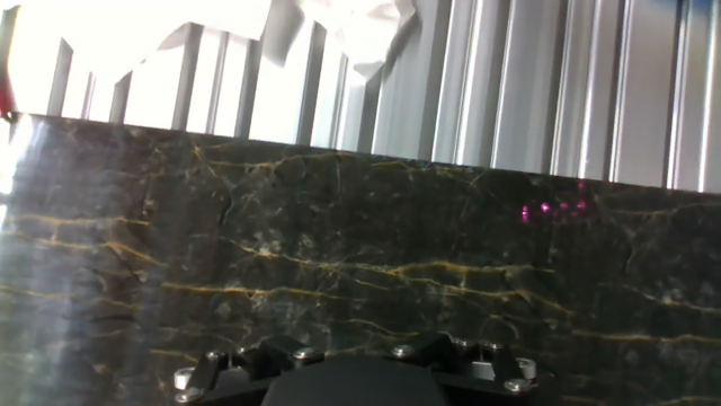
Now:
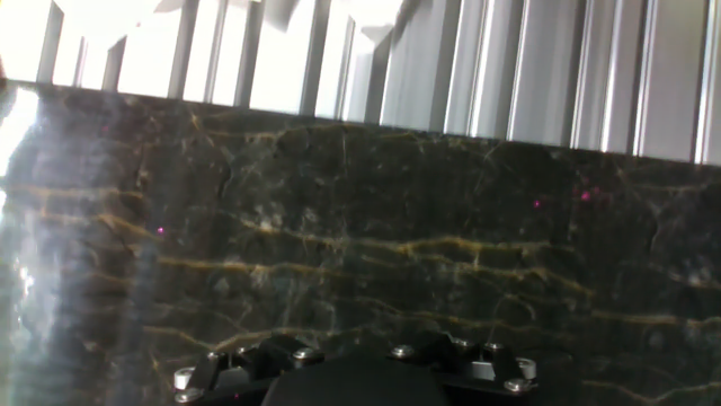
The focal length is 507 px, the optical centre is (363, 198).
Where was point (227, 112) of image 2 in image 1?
[227, 143]
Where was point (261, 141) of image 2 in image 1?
[260, 170]
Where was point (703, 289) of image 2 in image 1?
[675, 308]
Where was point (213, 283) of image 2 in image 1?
[215, 307]
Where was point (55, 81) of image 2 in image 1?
[64, 114]
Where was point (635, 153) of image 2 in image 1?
[611, 180]
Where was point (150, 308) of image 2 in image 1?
[155, 331]
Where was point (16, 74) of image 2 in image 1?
[27, 108]
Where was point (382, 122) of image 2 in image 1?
[374, 152]
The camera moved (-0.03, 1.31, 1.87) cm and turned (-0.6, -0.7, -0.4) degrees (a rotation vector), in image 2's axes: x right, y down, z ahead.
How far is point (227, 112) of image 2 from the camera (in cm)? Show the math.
In image 1: (227, 143)
Lens distortion: small
Without the rotation = (227, 143) rotated by (0.6, 0.7, 0.4) degrees = (234, 137)
Shift in y = 137 − 112 = 25 px
Pixels from centre = 137 − 198 = -61 px
Depth = (focal length × move down − pixels from centre × move ahead) ÷ shift = (507 × 1.31 − (-61) × 1.87) ÷ 25 = (664.17 − (-114.07)) ÷ 25 = 778.24 ÷ 25 = 31.1 cm
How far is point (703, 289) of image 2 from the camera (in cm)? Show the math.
In image 1: (675, 308)
Lens distortion: small
Without the rotation = (675, 308) rotated by (0.6, 0.7, 0.4) degrees = (682, 305)
Shift in x = 682 − 703 = -21 px
Pixels from centre = 682 − 363 = 319 px
Depth = (focal length × move right − pixels from centre × move ahead) ÷ shift = (507 × (-0.03) − 319 × 1.87) ÷ (-21) = (-15.21 − 596.53) ÷ (-21) = -611.74 ÷ (-21) = 29.1 cm
